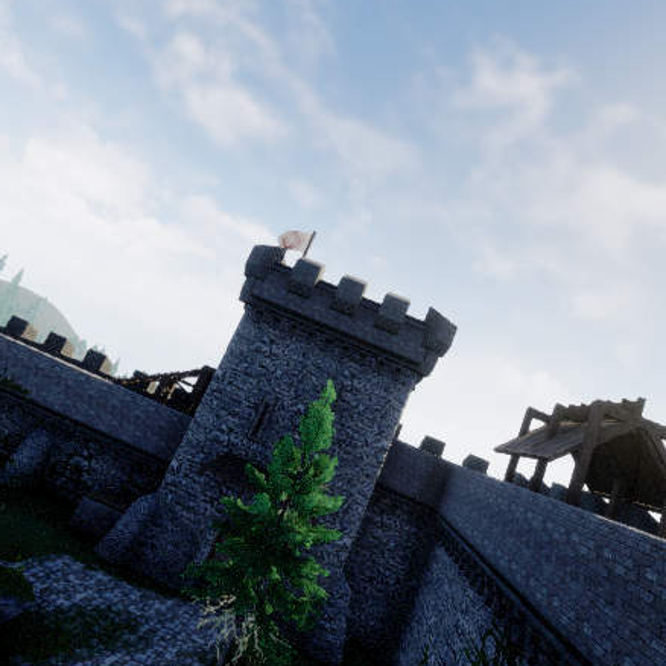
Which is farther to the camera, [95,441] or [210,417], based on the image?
[95,441]

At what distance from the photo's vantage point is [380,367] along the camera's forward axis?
2560cm

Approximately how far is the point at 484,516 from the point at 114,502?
1949 cm

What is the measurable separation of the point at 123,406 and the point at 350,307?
14490mm

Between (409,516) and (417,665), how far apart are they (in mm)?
7171

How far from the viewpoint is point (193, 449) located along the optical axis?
2537 cm

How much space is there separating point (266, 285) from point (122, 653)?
16.4 meters

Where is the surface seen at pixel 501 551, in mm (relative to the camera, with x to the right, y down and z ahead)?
(5361, 6902, 15430)

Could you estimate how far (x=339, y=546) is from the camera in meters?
24.2

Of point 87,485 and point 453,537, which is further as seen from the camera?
point 87,485

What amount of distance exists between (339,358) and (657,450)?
49.5 ft

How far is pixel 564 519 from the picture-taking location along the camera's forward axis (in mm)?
12161

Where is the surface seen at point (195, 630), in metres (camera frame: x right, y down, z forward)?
(-5.51, 12.10, 20.84)

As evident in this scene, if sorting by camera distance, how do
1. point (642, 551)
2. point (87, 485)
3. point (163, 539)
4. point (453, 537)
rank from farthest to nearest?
point (87, 485)
point (163, 539)
point (453, 537)
point (642, 551)

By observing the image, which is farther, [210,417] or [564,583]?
[210,417]

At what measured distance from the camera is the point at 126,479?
2877 centimetres

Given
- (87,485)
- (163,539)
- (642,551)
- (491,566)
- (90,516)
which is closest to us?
(642,551)

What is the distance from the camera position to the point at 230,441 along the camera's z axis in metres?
25.4

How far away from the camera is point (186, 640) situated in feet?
64.6

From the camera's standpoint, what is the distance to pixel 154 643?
61.6 ft

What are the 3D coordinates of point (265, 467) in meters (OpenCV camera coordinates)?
(-3.30, 6.75, 25.04)

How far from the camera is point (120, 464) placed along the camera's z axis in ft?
95.0

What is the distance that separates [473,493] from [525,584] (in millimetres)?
7746
